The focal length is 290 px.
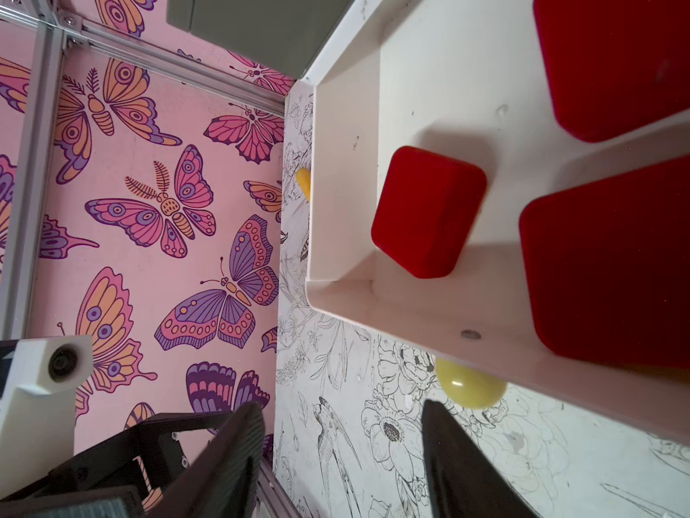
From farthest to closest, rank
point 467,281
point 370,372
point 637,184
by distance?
point 370,372, point 467,281, point 637,184

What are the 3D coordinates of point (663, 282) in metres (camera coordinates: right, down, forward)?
(0.087, 0.006, 0.080)

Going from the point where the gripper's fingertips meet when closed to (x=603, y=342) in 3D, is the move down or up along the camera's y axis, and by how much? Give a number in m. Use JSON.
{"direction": "up", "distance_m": 0.025}

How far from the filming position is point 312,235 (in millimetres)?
186

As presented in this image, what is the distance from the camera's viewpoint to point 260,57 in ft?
0.52

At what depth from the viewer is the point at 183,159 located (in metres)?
0.57

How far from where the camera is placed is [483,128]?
0.480 ft

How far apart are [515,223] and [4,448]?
0.909 feet

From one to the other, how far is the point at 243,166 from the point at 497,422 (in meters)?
0.62

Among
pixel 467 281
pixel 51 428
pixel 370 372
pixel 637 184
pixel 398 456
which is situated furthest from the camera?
pixel 370 372

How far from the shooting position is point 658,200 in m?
0.08

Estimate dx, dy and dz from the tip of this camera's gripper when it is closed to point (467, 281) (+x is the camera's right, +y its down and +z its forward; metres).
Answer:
(0.064, -0.038, 0.056)

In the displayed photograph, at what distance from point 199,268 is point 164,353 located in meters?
0.16

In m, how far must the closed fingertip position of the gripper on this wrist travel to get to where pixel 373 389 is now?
0.24

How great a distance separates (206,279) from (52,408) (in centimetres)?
42.0

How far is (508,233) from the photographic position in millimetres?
135

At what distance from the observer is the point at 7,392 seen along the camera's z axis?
0.518 feet

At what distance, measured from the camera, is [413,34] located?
18.6 cm

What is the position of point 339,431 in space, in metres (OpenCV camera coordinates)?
(-0.007, 0.204, 0.374)

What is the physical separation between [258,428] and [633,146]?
0.494ft

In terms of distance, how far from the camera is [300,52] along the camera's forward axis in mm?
155

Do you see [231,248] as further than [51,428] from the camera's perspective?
Yes

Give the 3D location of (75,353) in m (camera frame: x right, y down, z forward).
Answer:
(-0.175, 0.057, 0.187)

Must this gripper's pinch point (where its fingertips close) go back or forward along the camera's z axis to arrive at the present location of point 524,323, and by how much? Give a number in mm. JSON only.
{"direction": "forward", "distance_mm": 30}

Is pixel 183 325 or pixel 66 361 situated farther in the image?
pixel 183 325

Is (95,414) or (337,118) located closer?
(337,118)

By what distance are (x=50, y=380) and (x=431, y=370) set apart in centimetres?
26.7
